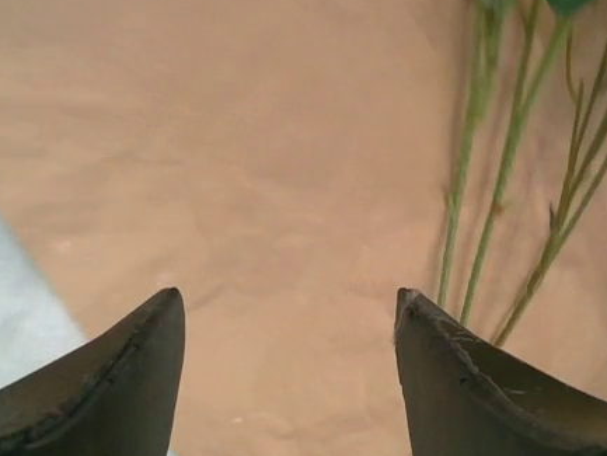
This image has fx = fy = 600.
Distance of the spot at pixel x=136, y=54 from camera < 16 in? Yes.
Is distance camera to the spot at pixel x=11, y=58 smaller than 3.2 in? No.
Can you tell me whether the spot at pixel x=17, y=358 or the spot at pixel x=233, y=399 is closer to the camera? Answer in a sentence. For the spot at pixel x=17, y=358 versus the spot at pixel x=233, y=399, closer to the camera is the spot at pixel x=17, y=358.
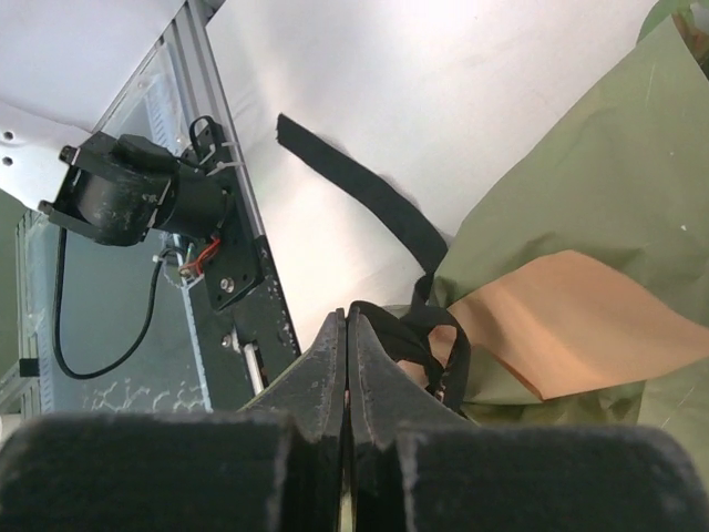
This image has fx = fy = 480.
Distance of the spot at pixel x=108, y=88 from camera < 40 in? Yes.
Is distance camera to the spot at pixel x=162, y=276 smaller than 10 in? No.
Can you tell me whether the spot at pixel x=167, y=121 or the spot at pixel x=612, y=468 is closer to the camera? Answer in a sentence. For the spot at pixel x=167, y=121 versus the spot at pixel x=612, y=468, closer to the camera is the spot at pixel x=612, y=468.
